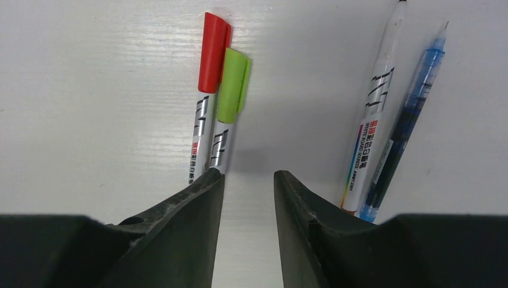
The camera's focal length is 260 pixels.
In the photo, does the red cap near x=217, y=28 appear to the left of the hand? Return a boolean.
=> true
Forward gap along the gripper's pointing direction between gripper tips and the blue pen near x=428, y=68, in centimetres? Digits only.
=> 3.8
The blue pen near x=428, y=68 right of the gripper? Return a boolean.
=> true
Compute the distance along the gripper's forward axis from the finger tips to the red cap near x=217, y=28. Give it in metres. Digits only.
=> 0.052
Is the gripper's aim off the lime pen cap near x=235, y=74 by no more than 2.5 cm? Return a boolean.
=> false
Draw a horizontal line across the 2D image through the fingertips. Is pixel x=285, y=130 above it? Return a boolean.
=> true
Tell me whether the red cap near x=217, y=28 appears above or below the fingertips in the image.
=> above
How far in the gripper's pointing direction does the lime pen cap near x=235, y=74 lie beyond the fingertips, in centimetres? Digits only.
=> 4.0
